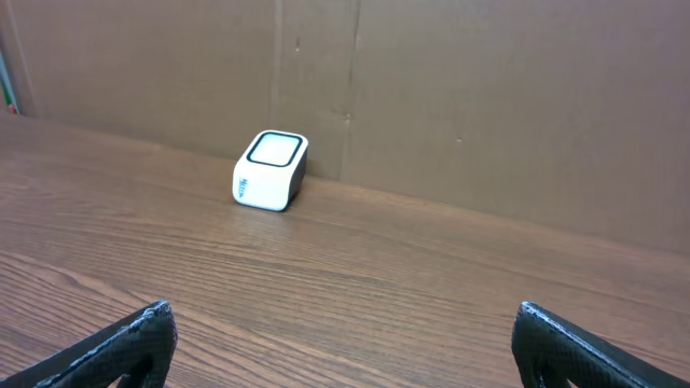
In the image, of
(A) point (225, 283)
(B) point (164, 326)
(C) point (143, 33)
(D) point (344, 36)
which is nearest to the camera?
(B) point (164, 326)

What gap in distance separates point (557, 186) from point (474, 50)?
0.256 metres

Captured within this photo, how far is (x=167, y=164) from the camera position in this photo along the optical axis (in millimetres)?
649

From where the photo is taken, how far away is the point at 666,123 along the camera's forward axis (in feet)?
1.611

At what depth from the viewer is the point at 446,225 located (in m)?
0.547

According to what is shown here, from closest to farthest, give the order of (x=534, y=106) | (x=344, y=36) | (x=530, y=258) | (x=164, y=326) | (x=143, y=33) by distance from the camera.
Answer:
(x=164, y=326) < (x=530, y=258) < (x=534, y=106) < (x=344, y=36) < (x=143, y=33)

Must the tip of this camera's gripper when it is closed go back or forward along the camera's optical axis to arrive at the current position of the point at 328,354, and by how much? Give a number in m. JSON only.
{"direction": "forward", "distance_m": 0.212}

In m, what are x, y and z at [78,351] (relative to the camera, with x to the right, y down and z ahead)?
(-0.050, 0.030, 0.066)

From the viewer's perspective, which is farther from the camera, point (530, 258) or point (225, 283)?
point (530, 258)

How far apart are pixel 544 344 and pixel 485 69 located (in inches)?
20.94

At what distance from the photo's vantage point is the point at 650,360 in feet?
1.113

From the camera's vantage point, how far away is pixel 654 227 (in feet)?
1.777

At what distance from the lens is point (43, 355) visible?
0.907 ft

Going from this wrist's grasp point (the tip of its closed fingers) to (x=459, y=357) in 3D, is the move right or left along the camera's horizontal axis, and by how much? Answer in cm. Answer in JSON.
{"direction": "right", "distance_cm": 10.8}

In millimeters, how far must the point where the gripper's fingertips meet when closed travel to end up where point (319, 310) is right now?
273

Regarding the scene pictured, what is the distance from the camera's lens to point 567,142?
0.534m

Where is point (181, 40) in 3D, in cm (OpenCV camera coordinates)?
(-30.4, -28.9, 65.9)

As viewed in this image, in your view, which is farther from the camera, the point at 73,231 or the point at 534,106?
the point at 534,106

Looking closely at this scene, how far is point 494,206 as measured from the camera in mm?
599

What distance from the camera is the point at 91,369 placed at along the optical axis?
65 mm

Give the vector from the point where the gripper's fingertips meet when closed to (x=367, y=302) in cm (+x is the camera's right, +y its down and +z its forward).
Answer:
(2.7, 8.2, 27.8)

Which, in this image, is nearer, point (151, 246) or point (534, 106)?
point (151, 246)

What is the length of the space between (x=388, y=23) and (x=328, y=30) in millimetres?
100

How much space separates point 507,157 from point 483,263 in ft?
0.660

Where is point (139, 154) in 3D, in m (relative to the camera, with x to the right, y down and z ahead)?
(-0.394, -0.074, 0.678)

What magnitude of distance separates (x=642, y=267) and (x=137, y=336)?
637 mm

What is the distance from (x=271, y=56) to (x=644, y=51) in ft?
1.831
